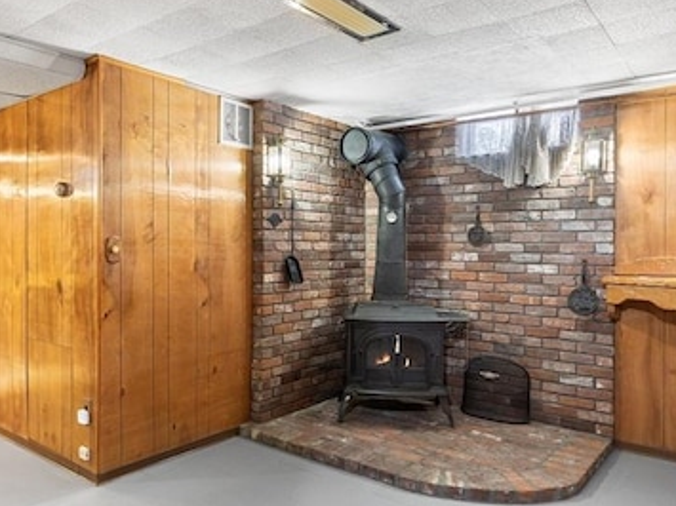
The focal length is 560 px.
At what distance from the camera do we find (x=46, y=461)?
3.51m

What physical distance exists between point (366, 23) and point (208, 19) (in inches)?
30.9

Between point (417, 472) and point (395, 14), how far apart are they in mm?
2530

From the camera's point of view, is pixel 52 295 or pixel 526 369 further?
pixel 526 369

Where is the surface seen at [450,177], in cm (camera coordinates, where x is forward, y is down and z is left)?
(485, -63, -92)

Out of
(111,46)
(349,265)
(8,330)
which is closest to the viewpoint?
(111,46)

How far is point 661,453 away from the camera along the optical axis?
399 cm

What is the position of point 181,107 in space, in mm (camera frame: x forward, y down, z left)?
(3695, -981, 1065)

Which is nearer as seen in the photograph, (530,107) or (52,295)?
(52,295)

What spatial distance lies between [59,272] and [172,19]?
1.76m

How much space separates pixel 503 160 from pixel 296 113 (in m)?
1.68

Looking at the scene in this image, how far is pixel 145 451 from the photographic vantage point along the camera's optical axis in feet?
11.4

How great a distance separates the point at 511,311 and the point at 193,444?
263 cm

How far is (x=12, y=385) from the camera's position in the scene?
3835 mm

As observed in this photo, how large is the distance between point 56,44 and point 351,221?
281cm

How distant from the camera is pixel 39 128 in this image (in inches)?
142

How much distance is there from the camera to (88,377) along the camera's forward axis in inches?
127

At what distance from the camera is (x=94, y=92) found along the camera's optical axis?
320 centimetres

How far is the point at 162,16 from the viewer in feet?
8.73

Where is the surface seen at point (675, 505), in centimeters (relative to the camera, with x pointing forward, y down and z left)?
(328, 139, -184)

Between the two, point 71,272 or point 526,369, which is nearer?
point 71,272

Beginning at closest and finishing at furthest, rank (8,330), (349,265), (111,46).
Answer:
(111,46)
(8,330)
(349,265)

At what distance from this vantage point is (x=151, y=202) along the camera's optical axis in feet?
11.5
